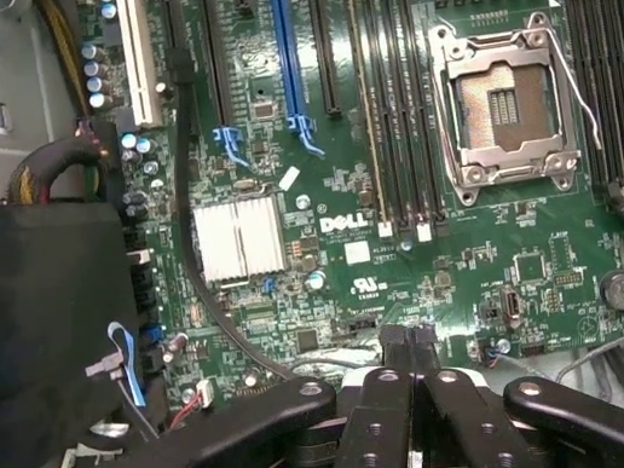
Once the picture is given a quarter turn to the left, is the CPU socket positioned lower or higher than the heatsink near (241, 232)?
Higher
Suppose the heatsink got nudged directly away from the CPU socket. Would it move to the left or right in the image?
Left
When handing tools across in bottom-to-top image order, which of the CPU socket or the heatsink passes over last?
The CPU socket
